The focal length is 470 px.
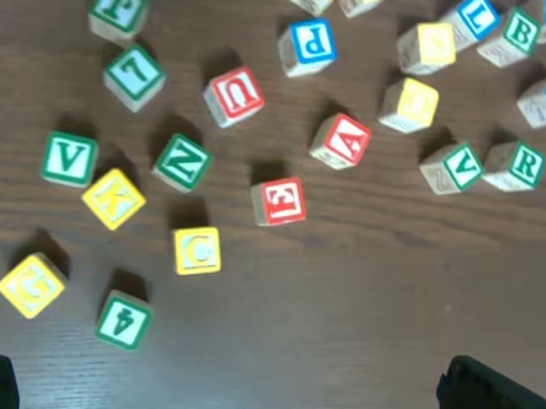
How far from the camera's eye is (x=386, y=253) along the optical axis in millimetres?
393

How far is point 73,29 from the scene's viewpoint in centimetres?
32.6

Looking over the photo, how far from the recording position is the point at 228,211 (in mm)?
354

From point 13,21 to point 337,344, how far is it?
33.8 cm

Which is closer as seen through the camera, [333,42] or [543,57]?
[333,42]

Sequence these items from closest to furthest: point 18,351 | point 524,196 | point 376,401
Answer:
point 18,351 → point 376,401 → point 524,196

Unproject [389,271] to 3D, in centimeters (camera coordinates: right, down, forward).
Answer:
(9.4, 5.5, 39.3)

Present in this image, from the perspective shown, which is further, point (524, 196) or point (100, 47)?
point (524, 196)

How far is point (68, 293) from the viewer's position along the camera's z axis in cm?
31.6

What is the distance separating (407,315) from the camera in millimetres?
396

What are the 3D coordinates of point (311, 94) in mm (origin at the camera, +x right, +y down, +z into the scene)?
(29, -86, 379)

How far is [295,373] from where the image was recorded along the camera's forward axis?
0.365 meters

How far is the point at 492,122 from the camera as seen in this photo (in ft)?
1.411

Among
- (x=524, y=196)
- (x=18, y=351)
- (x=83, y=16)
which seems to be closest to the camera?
(x=18, y=351)

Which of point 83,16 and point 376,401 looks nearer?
point 83,16

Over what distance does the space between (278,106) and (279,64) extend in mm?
33

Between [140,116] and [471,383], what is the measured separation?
0.298 m

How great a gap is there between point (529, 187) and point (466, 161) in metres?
0.064

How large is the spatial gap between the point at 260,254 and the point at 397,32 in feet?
0.712

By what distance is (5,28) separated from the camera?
0.312 metres

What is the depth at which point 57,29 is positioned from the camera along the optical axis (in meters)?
0.323

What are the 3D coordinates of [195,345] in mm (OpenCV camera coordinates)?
(-58, 105, 342)
